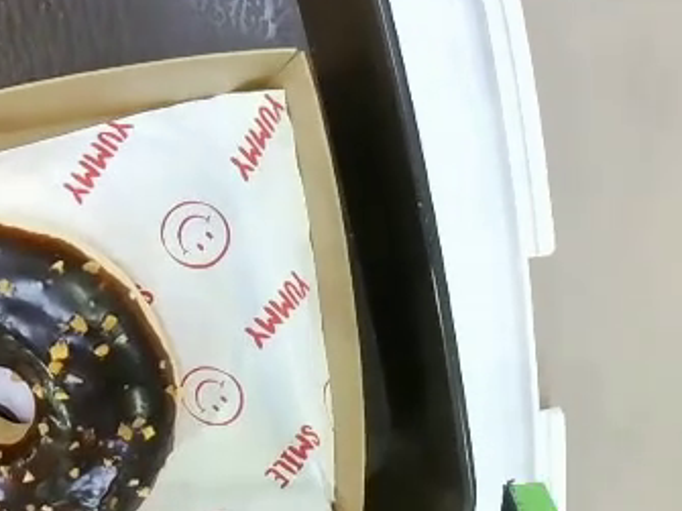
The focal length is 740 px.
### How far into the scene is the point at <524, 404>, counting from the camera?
Roughly 0.435 m.

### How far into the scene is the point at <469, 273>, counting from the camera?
Roughly 0.413 m.

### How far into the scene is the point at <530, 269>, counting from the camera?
Roughly 0.426 m.

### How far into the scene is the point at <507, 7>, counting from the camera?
Roughly 0.355 m.

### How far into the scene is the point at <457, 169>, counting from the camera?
Roughly 0.395 m.

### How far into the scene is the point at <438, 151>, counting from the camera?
Roughly 0.391 m.

